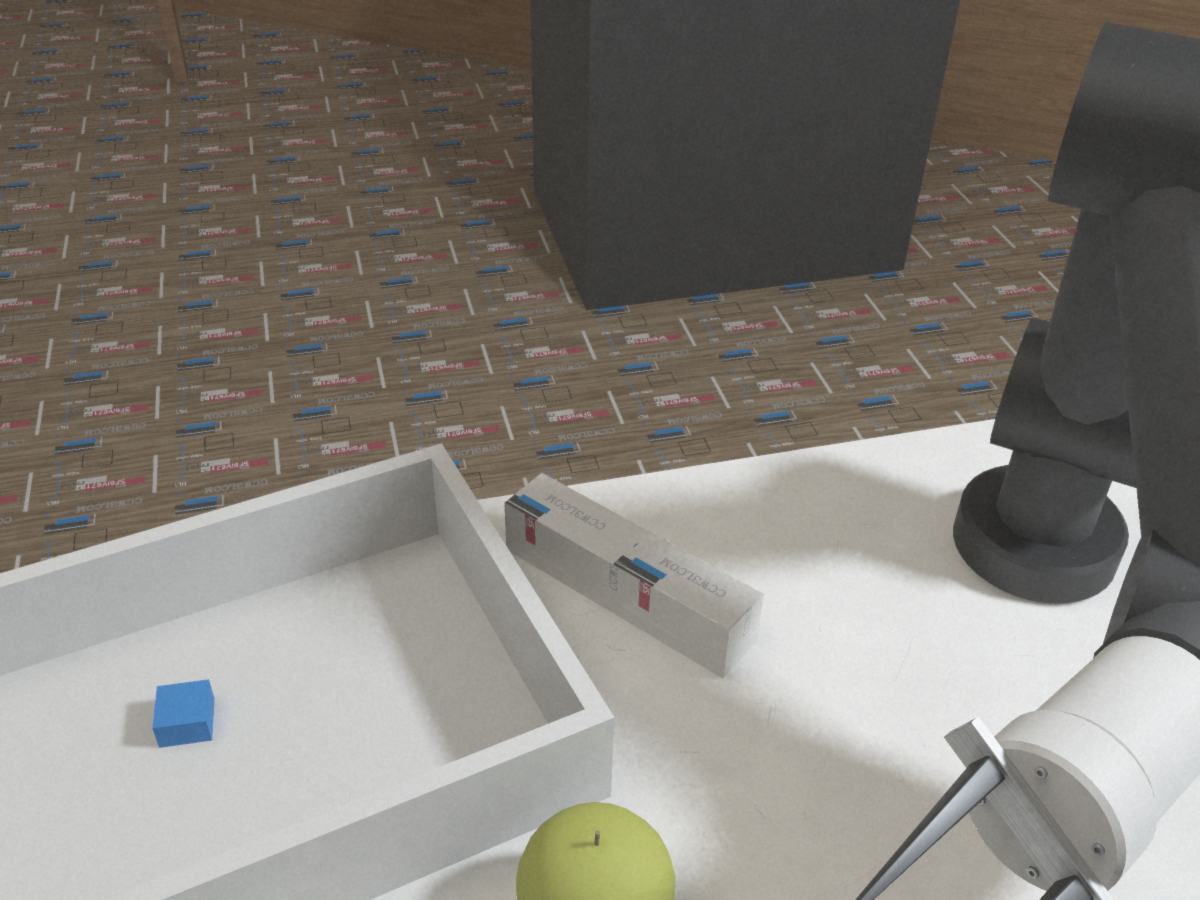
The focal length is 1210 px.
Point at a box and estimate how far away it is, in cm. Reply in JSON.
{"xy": [634, 573], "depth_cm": 78.6}
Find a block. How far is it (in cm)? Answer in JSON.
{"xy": [183, 713], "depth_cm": 72.5}
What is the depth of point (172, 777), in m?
0.713
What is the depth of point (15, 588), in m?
0.734
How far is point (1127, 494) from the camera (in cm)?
92.6
